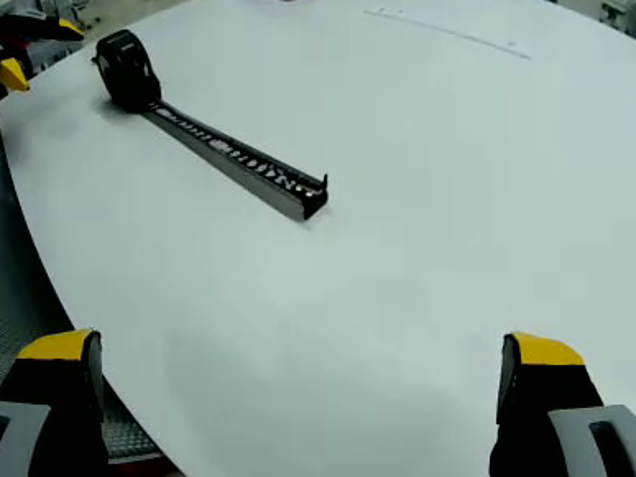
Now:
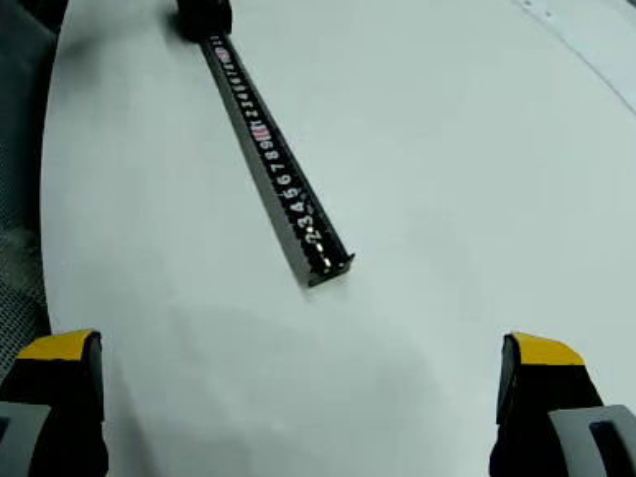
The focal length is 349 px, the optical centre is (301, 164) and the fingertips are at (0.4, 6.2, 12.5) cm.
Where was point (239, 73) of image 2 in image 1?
[182, 118]
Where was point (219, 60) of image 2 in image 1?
[162, 116]
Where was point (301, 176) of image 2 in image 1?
[263, 156]
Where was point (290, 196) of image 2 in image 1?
[261, 170]
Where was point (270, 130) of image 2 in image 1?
[225, 141]
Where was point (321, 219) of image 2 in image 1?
[291, 173]
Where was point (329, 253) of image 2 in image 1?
[307, 188]
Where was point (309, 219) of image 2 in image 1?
[283, 177]
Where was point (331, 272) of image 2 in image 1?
[315, 200]
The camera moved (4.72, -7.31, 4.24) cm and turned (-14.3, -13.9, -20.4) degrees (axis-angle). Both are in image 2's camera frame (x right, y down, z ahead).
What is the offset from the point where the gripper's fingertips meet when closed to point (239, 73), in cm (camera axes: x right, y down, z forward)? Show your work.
In image 1: (182, 118)
Lens distortion: small
Corrected for the turn = (182, 118) rotated by (14.3, 13.9, 20.4) degrees = (304, 4)
Disparity in y = 4 - 73 = -69 px
Pixels from centre = 4 - 164 = -160 px
Depth = (focal length * move down - pixels from centre * move ahead) / disparity = (349 * (-7.31) - (-160) * 4.24) / (-69) = (-2551.19 - (-678.4)) / (-69) = -1872.79 / (-69) = 27.1 cm
Right of the camera ≈ -5.1 cm
Down from the camera ≈ -7.3 cm
From the fingertips = (right, down, depth) - fingertips = (-5.1, -7.3, 27.1) - (0.4, 6.2, 12.5) = (-5.5, -13.5, 14.6) cm
Between the fingers? no
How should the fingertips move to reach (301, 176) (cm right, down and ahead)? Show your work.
In image 1: (263, 156)
Lens distortion: small
Corrected for the turn = (263, 156) rotated by (14.3, 13.9, 20.4) degrees = (368, 70)
Disparity in y = 70 - 176 = -106 px
Pixels from centre = 70 - 164 = -94 px
Depth = (focal length * move down - pixels from centre * move ahead) / disparity = (349 * (-7.31) - (-94) * 4.24) / (-106) = (-2551.19 - (-398.56)) / (-106) = -2152.63 / (-106) = 20.3 cm
Right of the camera = (x - centre x) * depth / focal length = (301 - 301) * 20.3 / 349 = 0.0 cm
Down from the camera = (y - centre y) * depth / focal length = (176 - 164) * 20.3 / 349 = 0.7 cm
From the fingertips = (right, down, depth) - fingertips = (0.0, 0.7, 20.3) - (0.4, 6.2, 12.5) = (-0.4, -5.5, 7.8) cm
Between the fingers? no
